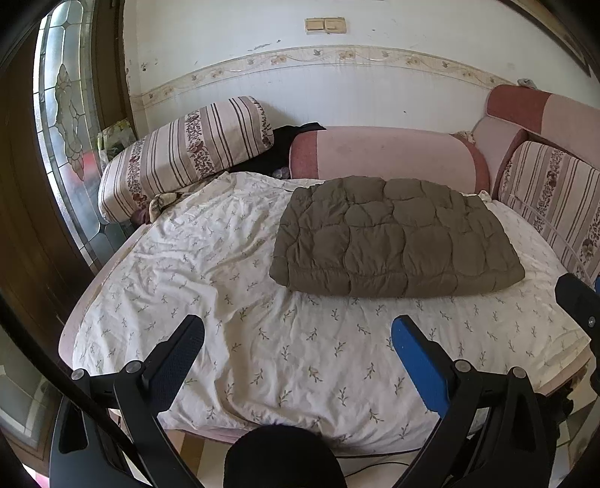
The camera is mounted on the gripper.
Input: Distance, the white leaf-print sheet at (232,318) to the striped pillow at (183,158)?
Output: about 0.625 metres
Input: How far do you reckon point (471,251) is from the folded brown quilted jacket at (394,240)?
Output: about 0.162 metres
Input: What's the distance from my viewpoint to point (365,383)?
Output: about 0.257 metres
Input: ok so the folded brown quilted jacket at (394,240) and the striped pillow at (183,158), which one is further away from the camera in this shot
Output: the striped pillow
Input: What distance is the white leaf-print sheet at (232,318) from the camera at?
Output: about 0.344 metres
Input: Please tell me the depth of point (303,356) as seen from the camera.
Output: about 0.300 metres
